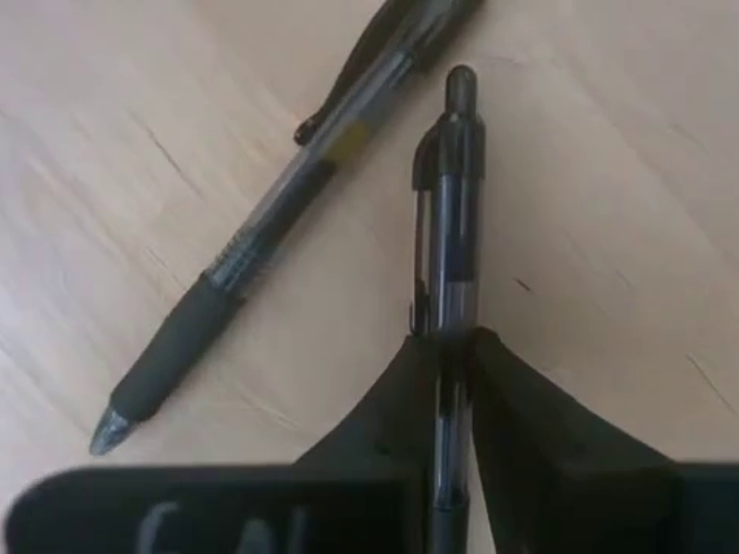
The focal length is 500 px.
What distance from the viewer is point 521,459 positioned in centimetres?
7.2

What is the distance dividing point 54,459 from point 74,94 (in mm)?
74

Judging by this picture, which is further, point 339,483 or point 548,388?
point 548,388

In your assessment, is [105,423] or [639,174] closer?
[639,174]

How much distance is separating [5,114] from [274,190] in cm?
5.0

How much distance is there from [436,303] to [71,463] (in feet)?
0.279

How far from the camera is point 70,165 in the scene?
9.3 centimetres

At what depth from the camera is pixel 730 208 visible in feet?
0.246

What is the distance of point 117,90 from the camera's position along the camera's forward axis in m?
0.088

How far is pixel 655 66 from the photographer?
0.240 ft

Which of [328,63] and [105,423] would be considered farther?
[105,423]

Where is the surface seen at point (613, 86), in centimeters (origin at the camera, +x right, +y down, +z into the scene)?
(3.8, -3.0, 7.5)

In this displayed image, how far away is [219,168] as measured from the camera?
0.290 feet

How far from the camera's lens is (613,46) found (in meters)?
0.074

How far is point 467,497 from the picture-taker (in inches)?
3.62

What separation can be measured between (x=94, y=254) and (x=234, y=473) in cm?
7.6

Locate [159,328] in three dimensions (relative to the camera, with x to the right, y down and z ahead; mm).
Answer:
(-39, 10, 97)

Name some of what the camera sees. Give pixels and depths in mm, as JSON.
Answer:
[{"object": "pen", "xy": [445, 200], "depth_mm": 79}]
